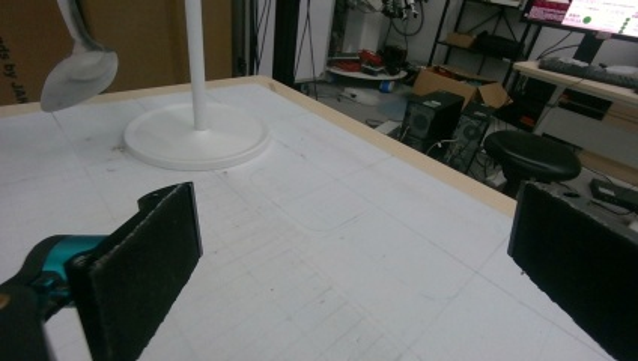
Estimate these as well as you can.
[request] The surface at (143, 179) or the surface at (382, 38), which one's closer?
[reply] The surface at (143, 179).
[request] The surface at (458, 42) or the surface at (36, 173), which one's closer?
[reply] The surface at (36, 173).
[request] The surface at (42, 227) or the surface at (230, 60), which one's closer?
[reply] The surface at (42, 227).
[request] distance from camera to the surface at (295, 175)? Use centimeters. Roughly is fine. Say it as you would aloud.
[reply] Forty-four centimetres.
[request] What distance separates the surface at (36, 173) from the surface at (458, 42)? Use centimeters. Roughly is fine. Say it as you would aloud.
[reply] Three hundred thirty-seven centimetres.
